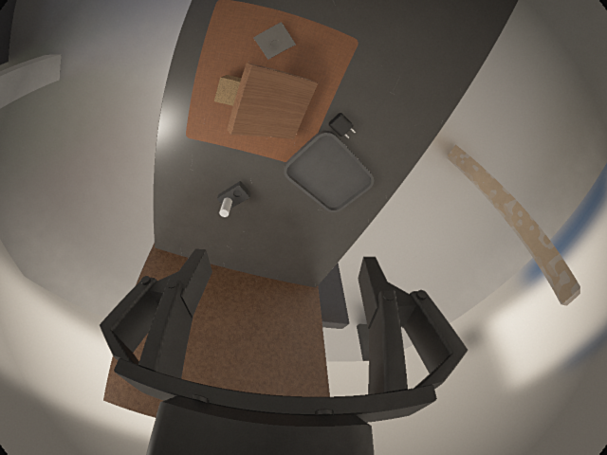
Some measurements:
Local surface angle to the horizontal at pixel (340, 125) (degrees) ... 1°
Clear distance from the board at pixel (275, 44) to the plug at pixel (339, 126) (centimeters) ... 17.8 centimeters
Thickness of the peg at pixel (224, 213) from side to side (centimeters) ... 2.3 centimeters
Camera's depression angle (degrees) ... 47°
